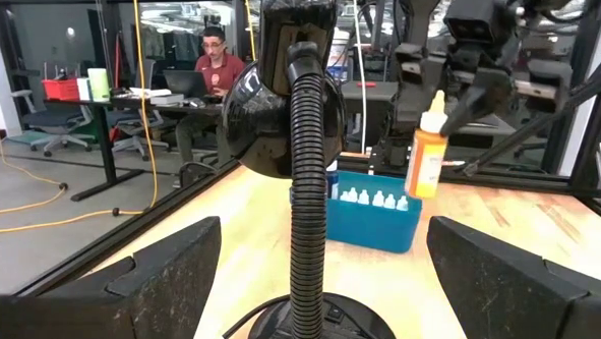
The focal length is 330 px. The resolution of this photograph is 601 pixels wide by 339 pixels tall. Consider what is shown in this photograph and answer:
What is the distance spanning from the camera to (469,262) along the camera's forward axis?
0.280 feet

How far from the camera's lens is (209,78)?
243.2 centimetres

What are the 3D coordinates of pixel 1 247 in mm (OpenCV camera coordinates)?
(-1723, 451, 1860)

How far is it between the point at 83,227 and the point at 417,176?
7.825ft

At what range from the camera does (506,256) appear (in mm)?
76

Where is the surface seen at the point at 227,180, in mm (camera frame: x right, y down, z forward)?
(-154, 24, 692)

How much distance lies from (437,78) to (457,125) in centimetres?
6.4

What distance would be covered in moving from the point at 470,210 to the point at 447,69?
30.4 centimetres

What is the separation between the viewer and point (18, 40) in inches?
150.37

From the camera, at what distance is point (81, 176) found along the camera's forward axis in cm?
302.8

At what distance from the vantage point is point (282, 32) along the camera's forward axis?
21.9cm

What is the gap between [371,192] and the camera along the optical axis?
1.784 ft

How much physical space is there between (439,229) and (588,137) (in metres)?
0.743

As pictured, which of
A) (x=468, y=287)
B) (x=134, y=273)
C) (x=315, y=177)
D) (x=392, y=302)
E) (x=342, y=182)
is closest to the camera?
(x=134, y=273)

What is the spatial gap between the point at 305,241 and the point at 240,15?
373.3 cm

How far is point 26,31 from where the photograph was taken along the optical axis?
3.776m

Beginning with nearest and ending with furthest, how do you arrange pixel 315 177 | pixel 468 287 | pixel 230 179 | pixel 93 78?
pixel 468 287, pixel 315 177, pixel 230 179, pixel 93 78

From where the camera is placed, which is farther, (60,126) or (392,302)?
(60,126)

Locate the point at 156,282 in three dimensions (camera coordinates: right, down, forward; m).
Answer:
(-0.029, 0.023, 0.066)

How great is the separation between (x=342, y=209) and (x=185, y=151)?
253.6 centimetres

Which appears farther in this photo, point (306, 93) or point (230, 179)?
point (230, 179)

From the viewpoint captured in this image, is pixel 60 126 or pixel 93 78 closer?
pixel 93 78

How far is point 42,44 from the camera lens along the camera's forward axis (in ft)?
12.435
